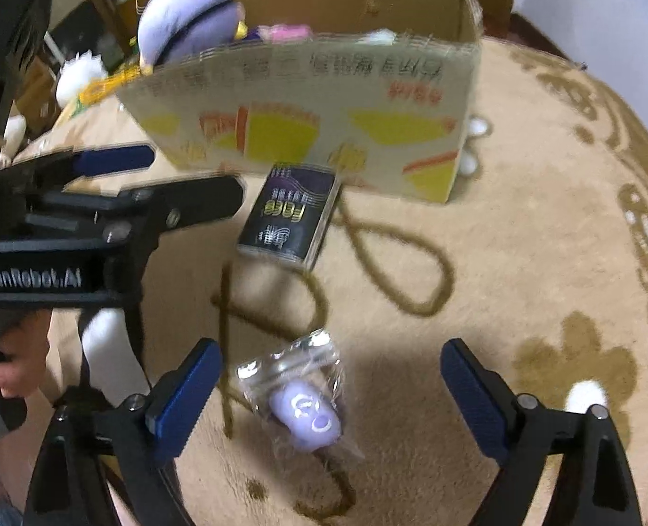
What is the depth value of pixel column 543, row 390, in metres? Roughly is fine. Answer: 0.12 metres, roughly.
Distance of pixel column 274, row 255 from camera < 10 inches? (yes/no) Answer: Yes.
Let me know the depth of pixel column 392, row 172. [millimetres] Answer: Approximately 163 millimetres.
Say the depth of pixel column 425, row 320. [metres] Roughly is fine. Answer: 0.15 metres from the camera.
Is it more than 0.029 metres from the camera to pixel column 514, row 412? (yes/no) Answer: Yes.
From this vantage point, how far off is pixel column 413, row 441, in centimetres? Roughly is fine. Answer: 13 centimetres, roughly.
